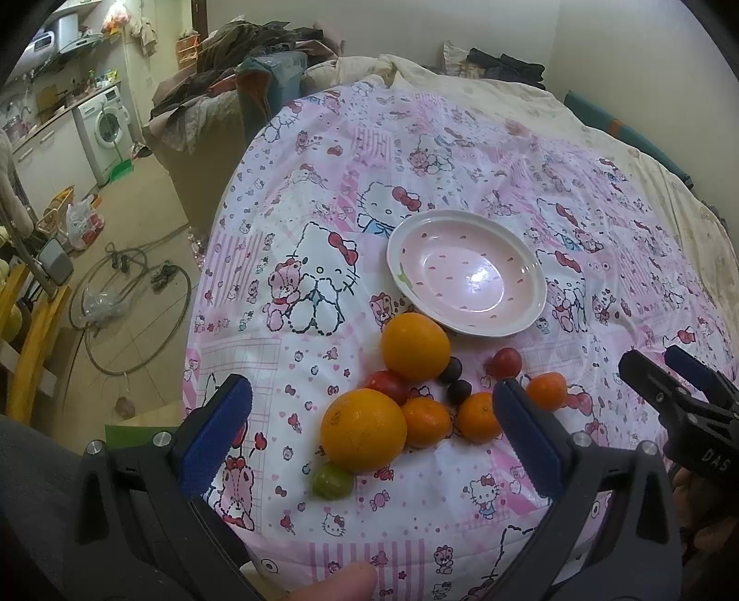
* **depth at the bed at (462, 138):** 58.1 centimetres
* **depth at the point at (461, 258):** 35.2 centimetres
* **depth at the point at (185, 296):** 85.1 centimetres
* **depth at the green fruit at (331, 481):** 16.1 centimetres
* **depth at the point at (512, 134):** 66.1 centimetres
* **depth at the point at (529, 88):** 95.1 centimetres
